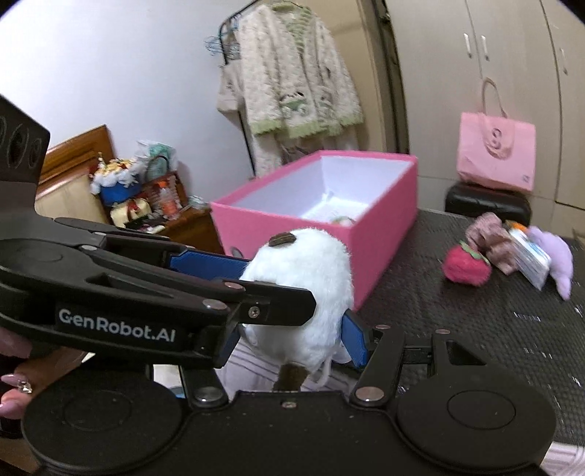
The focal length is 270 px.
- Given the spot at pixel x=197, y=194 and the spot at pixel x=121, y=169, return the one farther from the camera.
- the spot at pixel x=197, y=194
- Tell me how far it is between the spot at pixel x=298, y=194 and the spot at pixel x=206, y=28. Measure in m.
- 1.460m
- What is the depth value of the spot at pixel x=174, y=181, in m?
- 1.246m
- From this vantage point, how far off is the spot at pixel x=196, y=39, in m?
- 1.134m
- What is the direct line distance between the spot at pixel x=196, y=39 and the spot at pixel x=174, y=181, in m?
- 0.871m
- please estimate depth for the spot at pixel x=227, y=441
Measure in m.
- 0.043m
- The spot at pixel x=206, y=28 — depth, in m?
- 1.131m
